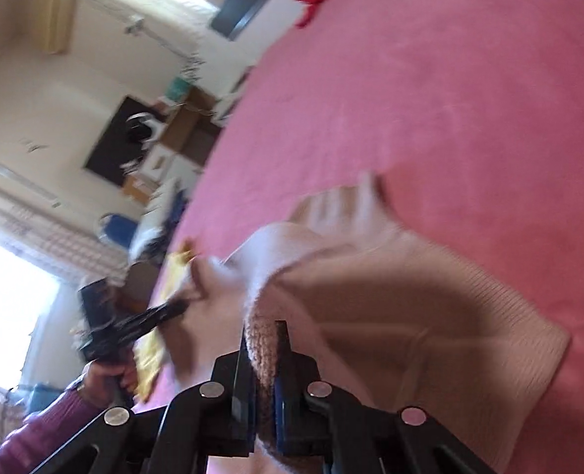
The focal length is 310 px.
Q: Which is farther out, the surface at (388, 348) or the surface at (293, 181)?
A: The surface at (293, 181)
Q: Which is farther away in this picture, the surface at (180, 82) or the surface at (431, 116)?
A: The surface at (180, 82)
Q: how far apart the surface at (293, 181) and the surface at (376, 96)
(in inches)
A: 6.7 inches
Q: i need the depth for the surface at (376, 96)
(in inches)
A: 14.4 inches
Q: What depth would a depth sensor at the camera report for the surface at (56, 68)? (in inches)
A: 71.6 inches
